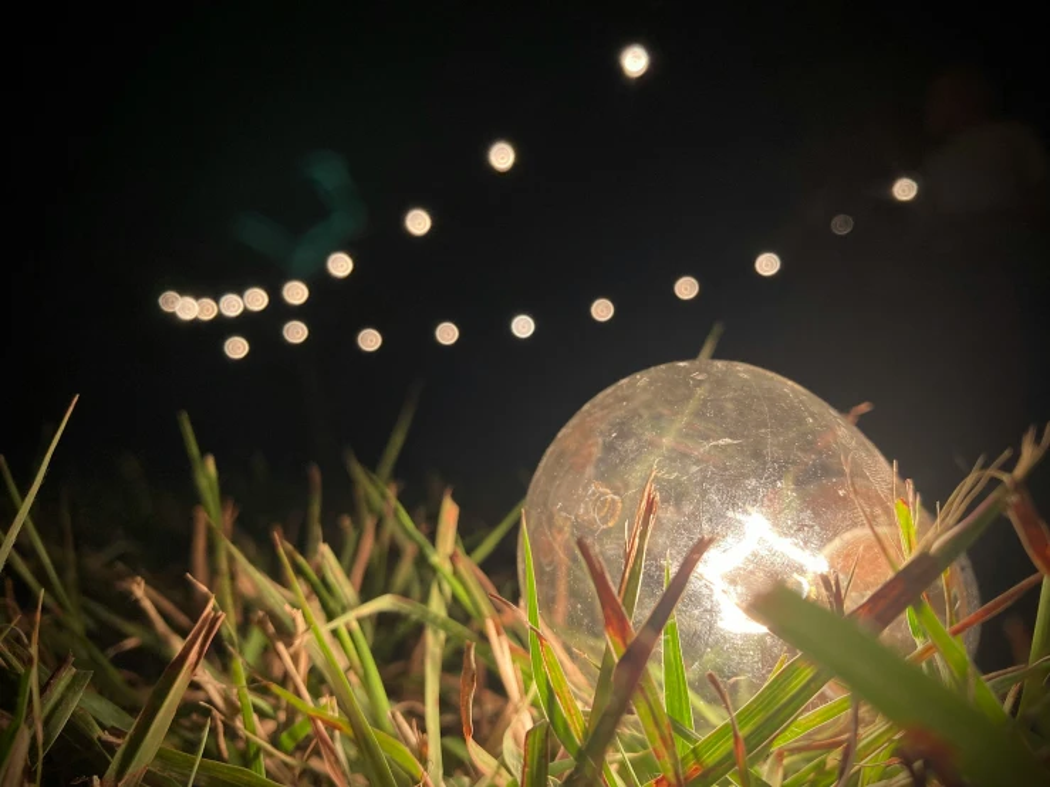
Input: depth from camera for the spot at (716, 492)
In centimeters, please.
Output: 9.6
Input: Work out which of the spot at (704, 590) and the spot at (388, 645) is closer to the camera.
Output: spot at (704, 590)
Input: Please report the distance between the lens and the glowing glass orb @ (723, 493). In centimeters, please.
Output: 9.6
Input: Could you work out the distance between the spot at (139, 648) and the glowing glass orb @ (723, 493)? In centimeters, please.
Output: 9.7
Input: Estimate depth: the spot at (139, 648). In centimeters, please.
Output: 12.9
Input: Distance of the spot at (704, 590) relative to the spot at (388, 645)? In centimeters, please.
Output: 6.1
